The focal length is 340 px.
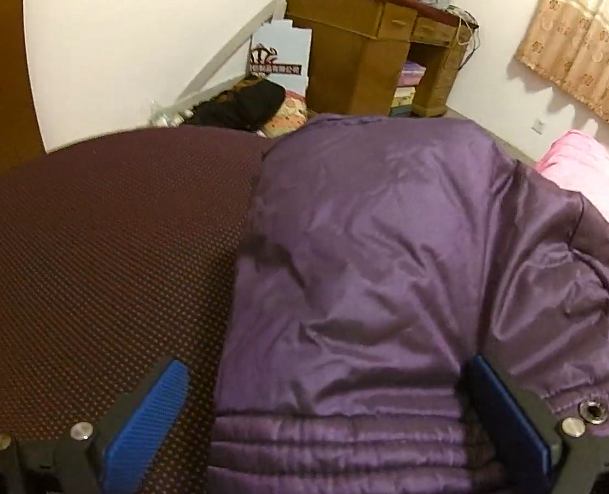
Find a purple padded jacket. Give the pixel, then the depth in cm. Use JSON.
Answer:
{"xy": [416, 306], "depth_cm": 10.5}

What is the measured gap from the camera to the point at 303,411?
8.5 centimetres

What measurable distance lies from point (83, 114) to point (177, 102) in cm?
39.4

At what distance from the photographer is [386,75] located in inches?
51.57

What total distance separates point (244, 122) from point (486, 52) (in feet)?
5.303

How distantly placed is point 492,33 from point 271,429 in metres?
2.316

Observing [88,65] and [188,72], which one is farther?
[188,72]

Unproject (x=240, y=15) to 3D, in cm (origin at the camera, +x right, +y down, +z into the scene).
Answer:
(-28.4, -97.5, 114.8)

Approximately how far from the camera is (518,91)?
160.3 cm

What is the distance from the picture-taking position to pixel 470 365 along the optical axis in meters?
0.096

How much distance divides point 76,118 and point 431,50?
5.805ft

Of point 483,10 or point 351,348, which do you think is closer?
point 351,348

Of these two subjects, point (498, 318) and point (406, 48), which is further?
point (406, 48)

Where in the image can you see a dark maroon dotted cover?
[60, 274]

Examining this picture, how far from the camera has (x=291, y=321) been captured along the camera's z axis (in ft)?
0.347

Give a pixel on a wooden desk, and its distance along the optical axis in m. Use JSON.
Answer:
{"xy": [377, 50], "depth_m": 1.167}

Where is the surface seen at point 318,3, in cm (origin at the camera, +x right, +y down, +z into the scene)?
(3.7, -102.7, 114.1)

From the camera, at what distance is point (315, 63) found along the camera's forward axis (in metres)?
1.302

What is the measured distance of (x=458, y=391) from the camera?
95mm

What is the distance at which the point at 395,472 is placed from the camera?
73mm
